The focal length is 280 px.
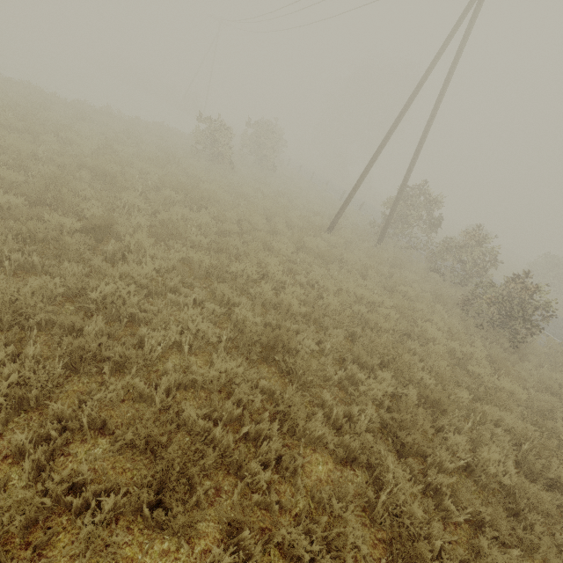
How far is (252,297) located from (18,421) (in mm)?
4143

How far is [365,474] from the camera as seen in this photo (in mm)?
3932

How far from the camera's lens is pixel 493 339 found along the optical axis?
948 centimetres

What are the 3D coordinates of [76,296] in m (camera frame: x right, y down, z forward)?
(-3.35, 0.25, 4.61)

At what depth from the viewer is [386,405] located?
4.92m

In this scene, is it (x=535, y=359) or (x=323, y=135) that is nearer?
(x=535, y=359)

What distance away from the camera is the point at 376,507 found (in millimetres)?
3457

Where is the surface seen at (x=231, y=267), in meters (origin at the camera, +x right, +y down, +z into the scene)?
(-1.10, -0.30, 6.22)

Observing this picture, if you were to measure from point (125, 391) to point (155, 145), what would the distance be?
47.2ft

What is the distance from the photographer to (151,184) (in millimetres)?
9742

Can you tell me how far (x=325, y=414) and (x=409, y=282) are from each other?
28.9 ft

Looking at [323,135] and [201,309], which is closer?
[201,309]

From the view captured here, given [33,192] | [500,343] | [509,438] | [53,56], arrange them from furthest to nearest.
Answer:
[53,56] → [500,343] → [33,192] → [509,438]

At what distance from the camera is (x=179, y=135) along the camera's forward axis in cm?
1802

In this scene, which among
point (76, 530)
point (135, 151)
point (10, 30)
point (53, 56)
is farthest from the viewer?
point (10, 30)

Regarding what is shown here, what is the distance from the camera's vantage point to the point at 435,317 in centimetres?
857

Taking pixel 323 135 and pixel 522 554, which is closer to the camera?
pixel 522 554

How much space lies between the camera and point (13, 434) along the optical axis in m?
2.81

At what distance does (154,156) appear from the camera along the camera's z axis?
1077 cm

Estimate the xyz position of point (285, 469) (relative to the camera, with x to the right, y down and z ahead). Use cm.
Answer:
(5, 228, 342)
